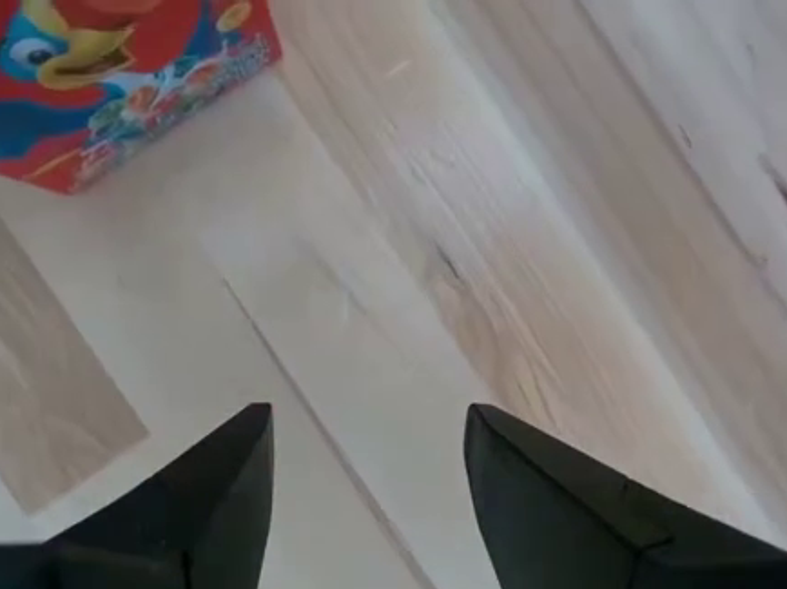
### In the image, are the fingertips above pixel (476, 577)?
Yes.

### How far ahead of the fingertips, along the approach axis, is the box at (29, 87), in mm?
Roughly 18 mm.

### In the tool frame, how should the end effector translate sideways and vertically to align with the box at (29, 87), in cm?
Left: 6.2 cm, up: 6.0 cm.

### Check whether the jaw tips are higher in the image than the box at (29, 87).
No.

